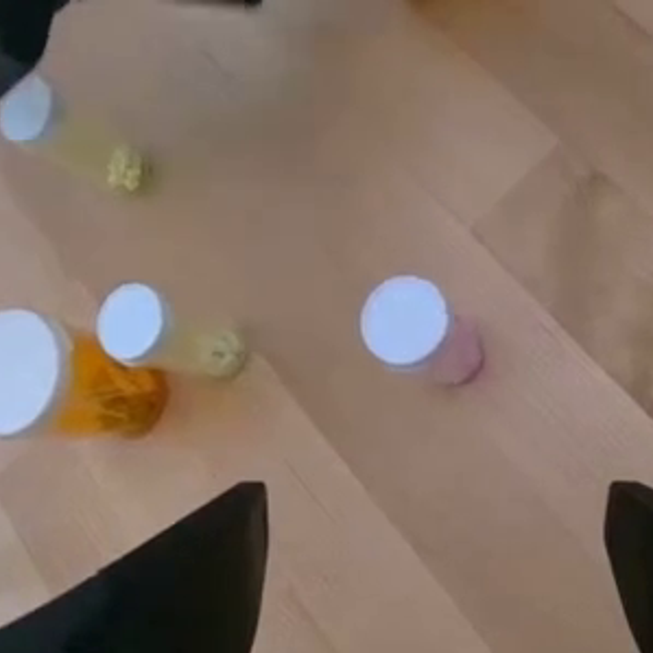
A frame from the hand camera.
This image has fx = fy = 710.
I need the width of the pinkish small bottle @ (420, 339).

2.4 cm

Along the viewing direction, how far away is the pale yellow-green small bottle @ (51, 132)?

26.7 cm

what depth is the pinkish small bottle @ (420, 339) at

20.2 cm

